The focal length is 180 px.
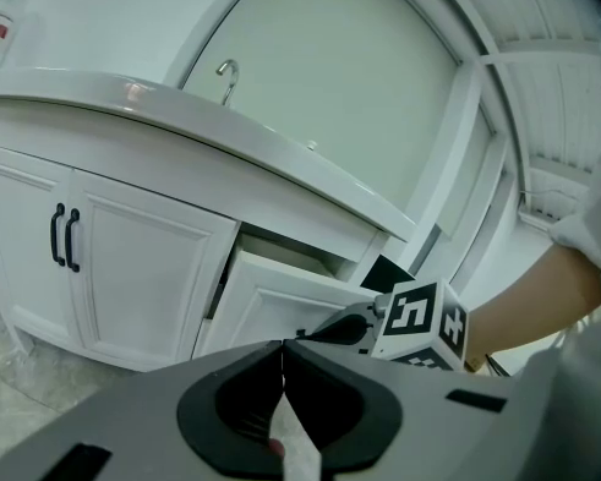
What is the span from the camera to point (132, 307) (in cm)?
26.7

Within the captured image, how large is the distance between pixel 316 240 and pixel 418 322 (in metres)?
0.245

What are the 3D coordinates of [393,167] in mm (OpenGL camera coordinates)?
(621, 492, -1146)

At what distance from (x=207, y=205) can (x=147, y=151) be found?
0.123 meters

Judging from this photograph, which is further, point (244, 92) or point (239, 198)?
point (244, 92)

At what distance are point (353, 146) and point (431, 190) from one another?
2.284 ft

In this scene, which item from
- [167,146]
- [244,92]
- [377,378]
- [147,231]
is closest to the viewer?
[377,378]

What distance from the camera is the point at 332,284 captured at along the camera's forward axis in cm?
24.9

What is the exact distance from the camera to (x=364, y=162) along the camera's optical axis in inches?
41.42

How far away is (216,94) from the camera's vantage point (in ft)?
2.026

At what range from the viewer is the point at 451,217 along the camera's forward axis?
5.444 feet

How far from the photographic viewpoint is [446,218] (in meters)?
1.630

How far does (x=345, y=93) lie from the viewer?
0.860 metres

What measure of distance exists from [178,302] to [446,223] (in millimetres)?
2219

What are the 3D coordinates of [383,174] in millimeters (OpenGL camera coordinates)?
(541, 431, -1137)

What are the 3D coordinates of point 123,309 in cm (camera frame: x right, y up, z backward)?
(-35.6, -13.4, -25.8)

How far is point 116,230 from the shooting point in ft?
0.717

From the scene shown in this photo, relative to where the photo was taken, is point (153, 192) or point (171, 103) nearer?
point (171, 103)

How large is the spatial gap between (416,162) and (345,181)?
4.239 feet

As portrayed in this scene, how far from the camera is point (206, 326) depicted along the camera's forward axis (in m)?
0.339

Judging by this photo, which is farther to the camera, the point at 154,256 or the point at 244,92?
the point at 244,92

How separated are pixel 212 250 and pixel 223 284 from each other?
0.244ft

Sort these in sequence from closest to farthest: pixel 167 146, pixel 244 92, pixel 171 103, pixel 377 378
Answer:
pixel 377 378 < pixel 171 103 < pixel 167 146 < pixel 244 92
